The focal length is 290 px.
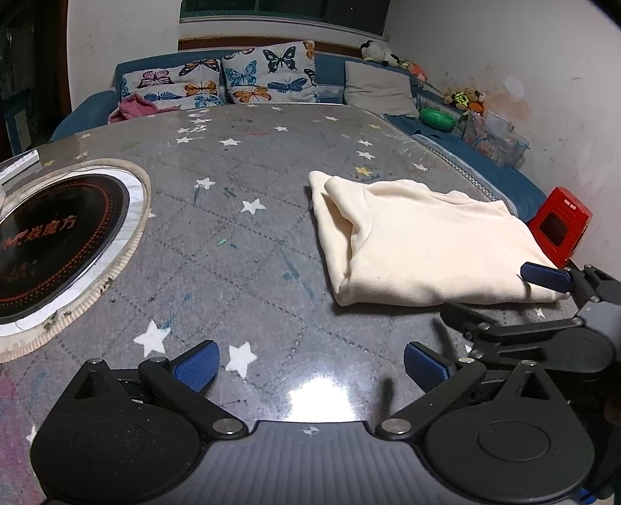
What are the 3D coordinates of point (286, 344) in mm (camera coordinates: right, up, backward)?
(-16, -44, -175)

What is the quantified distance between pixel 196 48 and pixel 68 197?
1931mm

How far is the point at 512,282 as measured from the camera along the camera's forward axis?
0.706ft

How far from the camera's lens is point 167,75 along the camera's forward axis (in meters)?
1.222

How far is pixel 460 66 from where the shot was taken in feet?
5.514

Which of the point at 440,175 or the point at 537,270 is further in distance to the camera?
the point at 440,175

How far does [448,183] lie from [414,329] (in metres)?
0.286

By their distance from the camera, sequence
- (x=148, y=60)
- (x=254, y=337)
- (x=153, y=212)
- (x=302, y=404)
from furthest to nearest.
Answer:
(x=148, y=60)
(x=153, y=212)
(x=254, y=337)
(x=302, y=404)

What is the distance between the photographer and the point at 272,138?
390 mm

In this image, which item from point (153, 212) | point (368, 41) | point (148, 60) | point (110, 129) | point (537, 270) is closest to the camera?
point (537, 270)

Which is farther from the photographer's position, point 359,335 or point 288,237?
point 288,237

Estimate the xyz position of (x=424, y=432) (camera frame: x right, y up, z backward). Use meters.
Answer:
(0.028, -0.039, -0.060)

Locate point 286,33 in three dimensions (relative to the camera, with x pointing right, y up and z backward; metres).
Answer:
(-0.211, 1.988, -1.772)

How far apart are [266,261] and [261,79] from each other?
1750 mm

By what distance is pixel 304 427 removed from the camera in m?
0.062

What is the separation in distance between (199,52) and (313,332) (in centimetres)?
191.9

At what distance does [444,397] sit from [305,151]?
364 mm

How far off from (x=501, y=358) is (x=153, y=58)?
79.87 inches

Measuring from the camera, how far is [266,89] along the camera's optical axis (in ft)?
4.959

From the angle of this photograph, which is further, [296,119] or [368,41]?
[368,41]

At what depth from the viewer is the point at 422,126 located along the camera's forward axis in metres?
1.712

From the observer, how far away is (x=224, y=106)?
1.626ft

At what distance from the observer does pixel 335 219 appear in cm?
24.5
